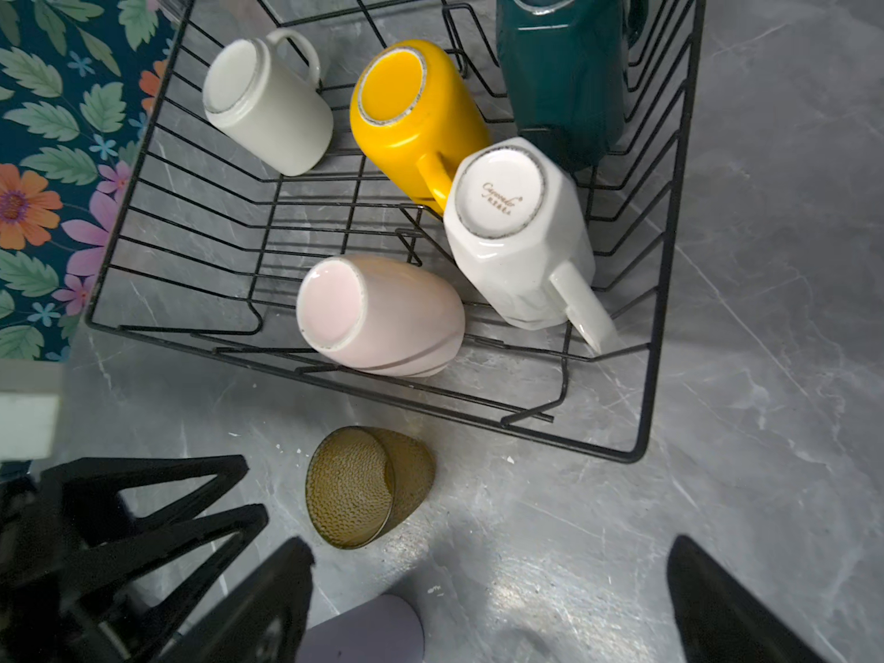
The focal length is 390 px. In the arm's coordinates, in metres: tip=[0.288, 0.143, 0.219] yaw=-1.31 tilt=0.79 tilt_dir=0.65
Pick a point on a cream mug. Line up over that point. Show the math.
Cream mug: pixel (380, 313)
Where the gripper would land: (581, 485)
Error right in the image ~ -0.095 m
Error up in the image ~ 0.096 m
Image right, in the arm's axes = (cos(yaw), sin(yaw)) = (cos(-1.31), sin(-1.31)) = (0.258, -0.966)
Image up, in the arm's axes = (-sin(yaw), cos(yaw)) = (0.966, 0.258)
Move = error right * image right + error up * image up = -0.095 * (0.258, -0.966) + 0.096 * (0.966, 0.258) = (0.068, 0.117) m
Target = tip + move = (0.288, 0.143) + (0.068, 0.117) = (0.356, 0.260) m
Distance to move = sqrt(0.068**2 + 0.117**2) = 0.135 m
Already lined up (within 0.02 m)? 0.135 >= 0.02, so no
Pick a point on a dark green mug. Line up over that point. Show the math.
Dark green mug: pixel (561, 39)
Where the gripper would land: (581, 485)
Error right in the image ~ 0.019 m (measured parallel to the ground, though from here the point appears left of the landing spot)
Error up in the image ~ 0.219 m
Image right, in the arm's axes = (cos(yaw), sin(yaw)) = (cos(-1.31), sin(-1.31)) = (0.258, -0.966)
Image up, in the arm's axes = (-sin(yaw), cos(yaw)) = (0.966, 0.258)
Move = error right * image right + error up * image up = 0.019 * (0.258, -0.966) + 0.219 * (0.966, 0.258) = (0.216, 0.038) m
Target = tip + move = (0.288, 0.143) + (0.216, 0.038) = (0.504, 0.181) m
Distance to move = sqrt(0.216**2 + 0.038**2) = 0.219 m
Already lined up (within 0.02 m)? 0.219 >= 0.02, so no
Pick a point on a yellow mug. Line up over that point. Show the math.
Yellow mug: pixel (419, 128)
Where the gripper would land: (581, 485)
Error right in the image ~ -0.070 m
Error up in the image ~ 0.201 m
Image right, in the arm's axes = (cos(yaw), sin(yaw)) = (cos(-1.31), sin(-1.31)) = (0.258, -0.966)
Image up, in the arm's axes = (-sin(yaw), cos(yaw)) = (0.966, 0.258)
Move = error right * image right + error up * image up = -0.070 * (0.258, -0.966) + 0.201 * (0.966, 0.258) = (0.176, 0.119) m
Target = tip + move = (0.288, 0.143) + (0.176, 0.119) = (0.464, 0.262) m
Distance to move = sqrt(0.176**2 + 0.119**2) = 0.212 m
Already lined up (within 0.02 m)? 0.212 >= 0.02, so no
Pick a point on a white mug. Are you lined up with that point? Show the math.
White mug: pixel (272, 111)
Where the gripper would land: (581, 485)
Error right in the image ~ -0.236 m
Error up in the image ~ 0.293 m
Image right, in the arm's axes = (cos(yaw), sin(yaw)) = (cos(-1.31), sin(-1.31)) = (0.258, -0.966)
Image up, in the arm's axes = (-sin(yaw), cos(yaw)) = (0.966, 0.258)
Move = error right * image right + error up * image up = -0.236 * (0.258, -0.966) + 0.293 * (0.966, 0.258) = (0.222, 0.304) m
Target = tip + move = (0.288, 0.143) + (0.222, 0.304) = (0.510, 0.447) m
Distance to move = sqrt(0.222**2 + 0.304**2) = 0.376 m
Lined up (within 0.02 m)? 0.376 >= 0.02, so no
